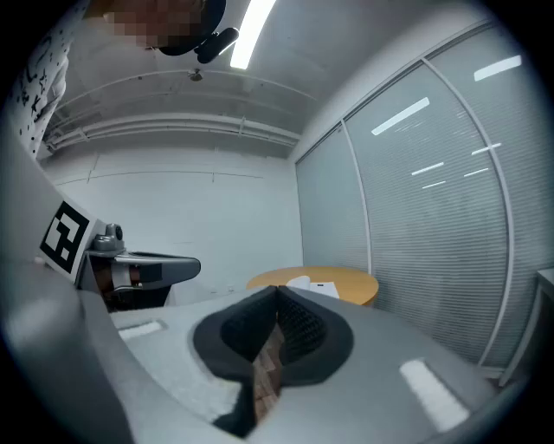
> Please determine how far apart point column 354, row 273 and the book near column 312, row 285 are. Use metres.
0.45 m
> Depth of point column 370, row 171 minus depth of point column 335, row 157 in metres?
-0.38 m
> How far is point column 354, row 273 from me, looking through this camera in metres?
0.99 m
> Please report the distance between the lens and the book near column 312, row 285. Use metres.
0.82 m
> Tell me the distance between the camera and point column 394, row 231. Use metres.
0.85 m
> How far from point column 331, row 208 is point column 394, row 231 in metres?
0.76 m
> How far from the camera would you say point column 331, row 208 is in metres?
1.51 m
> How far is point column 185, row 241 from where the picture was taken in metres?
1.61 m
